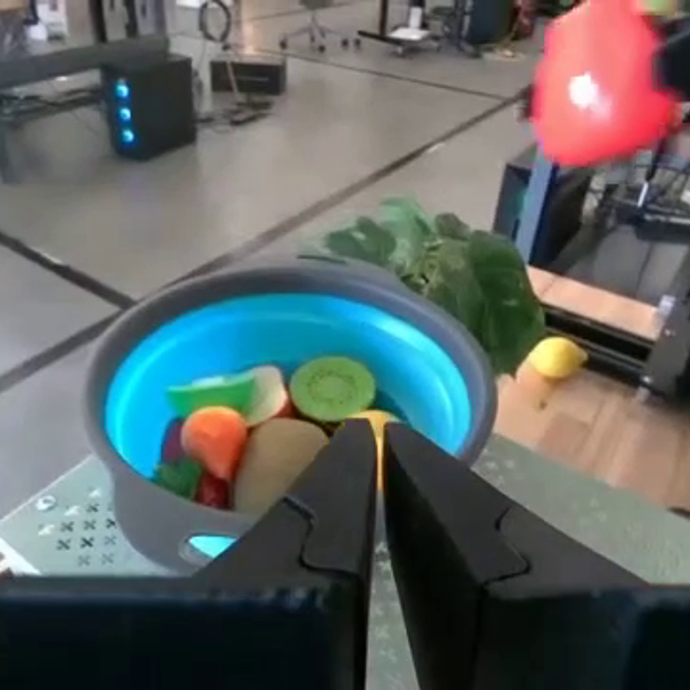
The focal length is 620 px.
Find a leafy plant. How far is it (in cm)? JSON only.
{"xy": [460, 267], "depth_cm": 43.1}
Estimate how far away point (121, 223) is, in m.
2.883
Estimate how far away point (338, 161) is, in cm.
362.4
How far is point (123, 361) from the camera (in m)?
0.326
